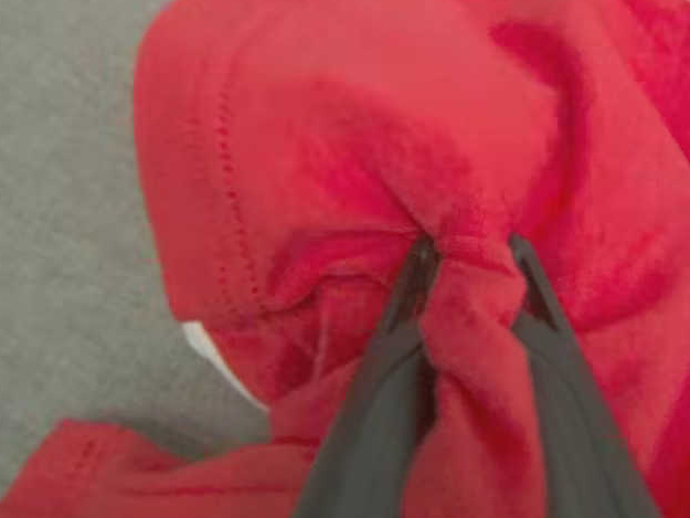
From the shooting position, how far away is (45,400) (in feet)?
0.48

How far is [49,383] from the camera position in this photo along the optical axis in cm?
14.8

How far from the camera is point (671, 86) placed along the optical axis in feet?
0.40

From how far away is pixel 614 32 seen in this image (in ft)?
0.39

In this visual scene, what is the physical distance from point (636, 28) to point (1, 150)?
16.7 centimetres

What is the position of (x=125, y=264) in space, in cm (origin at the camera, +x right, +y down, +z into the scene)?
(-5.2, 0.1, 15.1)

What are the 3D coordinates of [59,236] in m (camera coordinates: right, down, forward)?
(-0.069, -0.006, 0.155)

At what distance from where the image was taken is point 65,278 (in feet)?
0.50

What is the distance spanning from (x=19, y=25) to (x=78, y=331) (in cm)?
9.0

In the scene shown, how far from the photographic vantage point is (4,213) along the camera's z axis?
0.16 m

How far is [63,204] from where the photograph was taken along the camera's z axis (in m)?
0.16

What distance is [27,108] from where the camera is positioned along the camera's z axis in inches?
6.44

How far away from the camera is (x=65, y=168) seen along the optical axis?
6.23 inches

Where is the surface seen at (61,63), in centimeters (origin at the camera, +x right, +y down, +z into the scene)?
(-7.6, -5.4, 16.5)

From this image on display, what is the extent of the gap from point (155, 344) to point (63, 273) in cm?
2.9
